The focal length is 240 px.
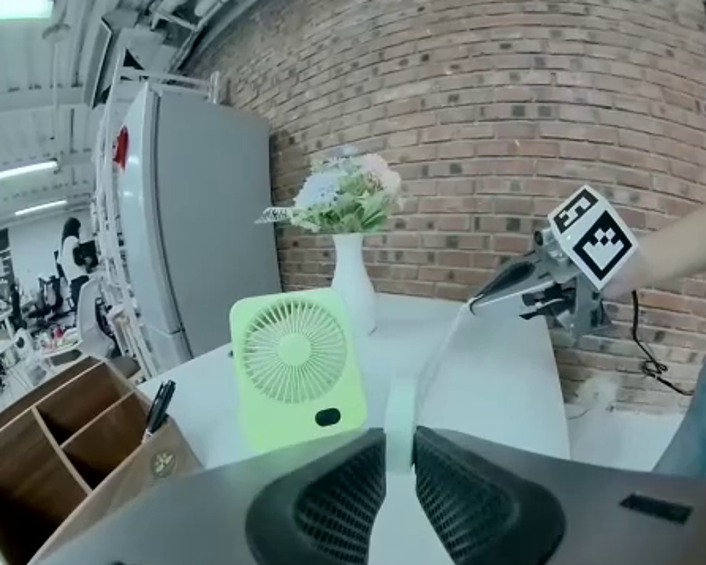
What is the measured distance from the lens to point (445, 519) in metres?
0.064

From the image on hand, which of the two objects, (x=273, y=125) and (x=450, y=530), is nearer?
(x=450, y=530)

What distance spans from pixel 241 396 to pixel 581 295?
0.367 m

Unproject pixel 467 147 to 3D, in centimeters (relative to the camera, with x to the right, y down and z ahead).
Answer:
(33.8, -43.0, 64.9)

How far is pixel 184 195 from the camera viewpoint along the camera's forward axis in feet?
2.478

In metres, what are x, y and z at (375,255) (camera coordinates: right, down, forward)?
(0.086, -0.104, 0.916)

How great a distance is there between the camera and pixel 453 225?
0.729 meters

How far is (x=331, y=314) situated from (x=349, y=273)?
185 millimetres

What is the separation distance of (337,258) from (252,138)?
851 mm

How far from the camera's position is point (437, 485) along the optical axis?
0.075 meters

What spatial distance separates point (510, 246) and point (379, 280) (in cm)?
49.1

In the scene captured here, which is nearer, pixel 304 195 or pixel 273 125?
pixel 304 195

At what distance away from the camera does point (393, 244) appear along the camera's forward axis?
86.4 cm

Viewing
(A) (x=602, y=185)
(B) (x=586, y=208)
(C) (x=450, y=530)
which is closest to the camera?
(C) (x=450, y=530)

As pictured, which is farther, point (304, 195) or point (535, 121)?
point (535, 121)

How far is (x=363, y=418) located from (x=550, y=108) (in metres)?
0.898

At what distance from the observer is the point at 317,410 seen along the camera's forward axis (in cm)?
23.3

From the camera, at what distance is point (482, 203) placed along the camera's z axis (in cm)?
66.2

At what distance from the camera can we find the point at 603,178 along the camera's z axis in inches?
17.14

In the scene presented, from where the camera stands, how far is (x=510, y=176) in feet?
1.957

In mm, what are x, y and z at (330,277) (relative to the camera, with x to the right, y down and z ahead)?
(-101, -21, 1067)

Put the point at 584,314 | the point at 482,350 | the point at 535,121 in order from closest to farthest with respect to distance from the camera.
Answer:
the point at 584,314 → the point at 482,350 → the point at 535,121

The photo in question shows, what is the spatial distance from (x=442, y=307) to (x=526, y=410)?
406 mm
